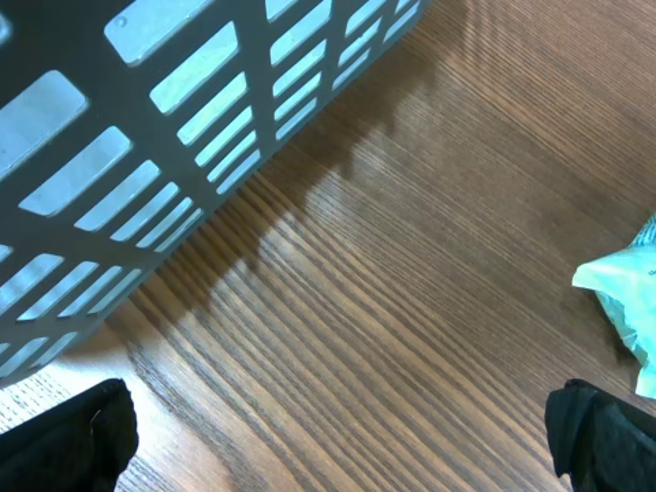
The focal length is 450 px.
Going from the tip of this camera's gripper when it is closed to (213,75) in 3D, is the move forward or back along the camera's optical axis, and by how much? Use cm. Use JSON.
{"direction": "forward", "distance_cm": 2.5}

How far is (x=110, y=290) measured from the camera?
192mm

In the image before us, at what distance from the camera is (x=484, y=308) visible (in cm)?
23.8

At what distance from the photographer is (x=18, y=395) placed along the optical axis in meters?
0.23

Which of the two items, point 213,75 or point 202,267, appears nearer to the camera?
point 213,75

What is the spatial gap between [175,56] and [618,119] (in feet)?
0.87

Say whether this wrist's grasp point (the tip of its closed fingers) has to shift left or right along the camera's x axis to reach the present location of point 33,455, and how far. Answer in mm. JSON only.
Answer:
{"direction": "left", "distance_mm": 48}

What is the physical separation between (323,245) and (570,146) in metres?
0.16

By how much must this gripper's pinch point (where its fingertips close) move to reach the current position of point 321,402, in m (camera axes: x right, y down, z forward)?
(-0.007, 0.047, 0.135)

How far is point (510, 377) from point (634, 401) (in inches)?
2.68

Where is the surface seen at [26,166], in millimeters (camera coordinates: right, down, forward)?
(-64, -17, 97)

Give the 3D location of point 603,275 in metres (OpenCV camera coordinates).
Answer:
(0.138, 0.015, 0.215)

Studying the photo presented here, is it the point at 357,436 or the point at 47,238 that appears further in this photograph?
the point at 357,436

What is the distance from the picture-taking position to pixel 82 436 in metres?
0.08

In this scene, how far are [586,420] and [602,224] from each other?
200 mm

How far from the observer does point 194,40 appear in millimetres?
104

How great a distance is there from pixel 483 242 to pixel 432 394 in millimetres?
87

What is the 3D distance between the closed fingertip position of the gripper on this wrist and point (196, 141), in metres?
0.09

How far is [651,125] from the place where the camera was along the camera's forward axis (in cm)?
25.8

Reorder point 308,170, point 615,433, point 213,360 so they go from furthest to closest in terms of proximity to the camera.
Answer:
point 308,170
point 213,360
point 615,433

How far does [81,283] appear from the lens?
6.43 inches

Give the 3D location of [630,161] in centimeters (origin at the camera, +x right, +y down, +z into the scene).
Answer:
(18.0, -5.0, 25.3)

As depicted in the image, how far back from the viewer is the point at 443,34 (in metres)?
0.27

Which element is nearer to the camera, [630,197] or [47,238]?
[47,238]

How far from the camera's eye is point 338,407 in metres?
0.23

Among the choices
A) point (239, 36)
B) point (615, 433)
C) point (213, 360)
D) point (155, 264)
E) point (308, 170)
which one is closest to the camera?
point (615, 433)

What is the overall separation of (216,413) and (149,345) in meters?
0.05
